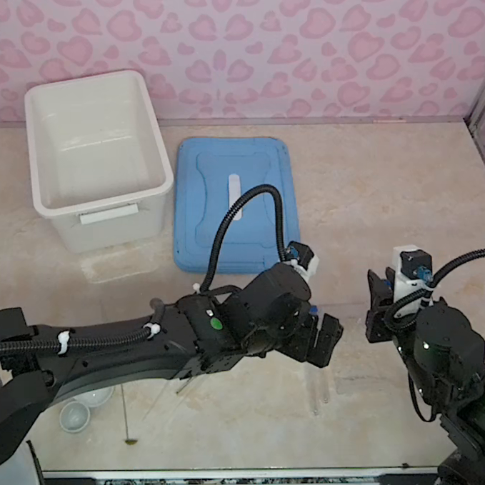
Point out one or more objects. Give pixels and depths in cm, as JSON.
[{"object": "small white ceramic dish", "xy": [75, 416], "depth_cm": 82.2}, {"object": "white plastic storage bin", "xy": [98, 165], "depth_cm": 115.4}]
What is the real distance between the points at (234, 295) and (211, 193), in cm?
47.1
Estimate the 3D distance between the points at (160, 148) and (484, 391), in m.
0.597
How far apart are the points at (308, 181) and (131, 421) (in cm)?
57.9
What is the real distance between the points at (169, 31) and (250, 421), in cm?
72.9
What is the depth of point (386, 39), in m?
1.105
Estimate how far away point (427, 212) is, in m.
1.075
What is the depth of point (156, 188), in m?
0.900
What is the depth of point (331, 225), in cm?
105.7
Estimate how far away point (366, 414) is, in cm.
83.3
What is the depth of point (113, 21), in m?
1.065
